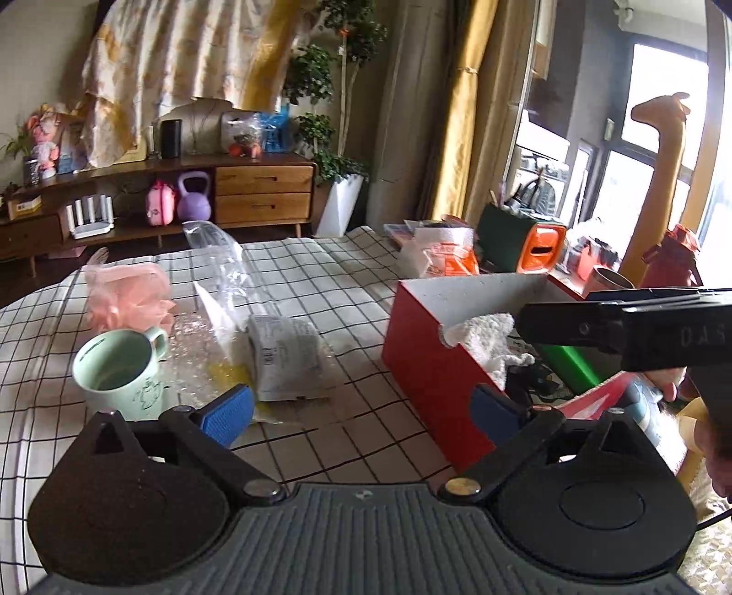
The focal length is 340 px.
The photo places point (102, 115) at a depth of 1.087 meters.
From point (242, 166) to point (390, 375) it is 1.409 meters.
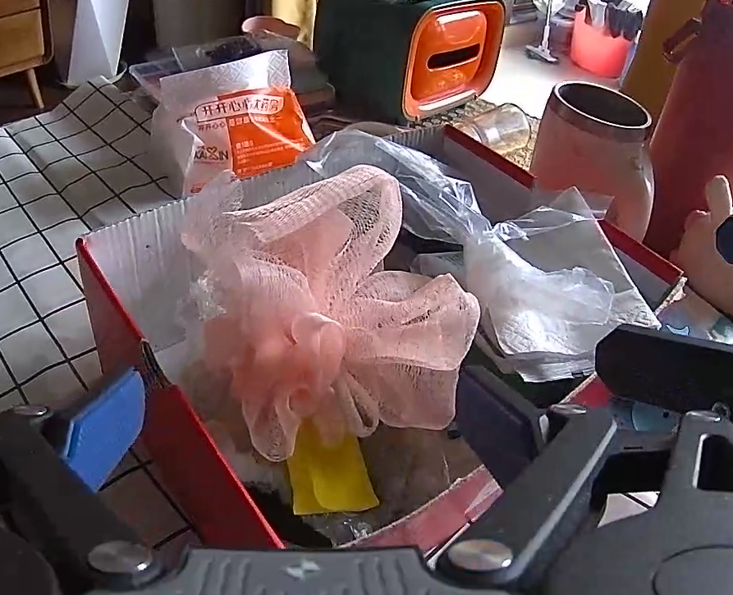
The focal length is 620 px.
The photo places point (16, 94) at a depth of 1.480 meters.
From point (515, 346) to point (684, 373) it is 0.157 meters.
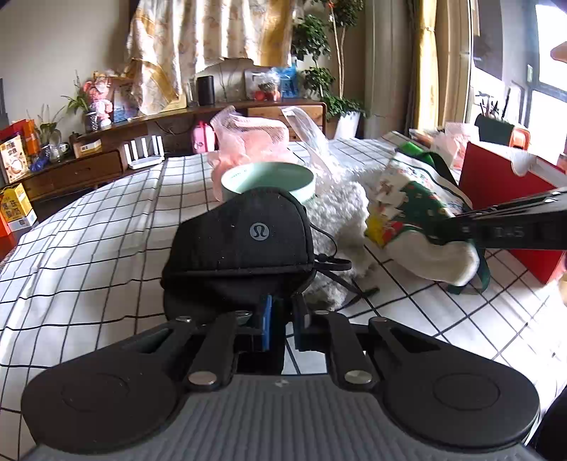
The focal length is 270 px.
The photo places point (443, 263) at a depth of 0.167 meters.
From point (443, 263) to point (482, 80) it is 2.179 meters.
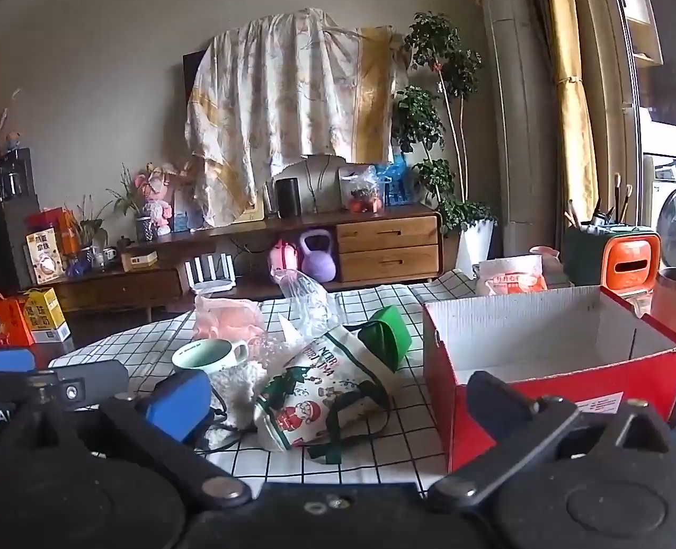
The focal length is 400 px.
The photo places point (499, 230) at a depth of 2.000 meters.
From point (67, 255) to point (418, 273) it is 2.103 meters.
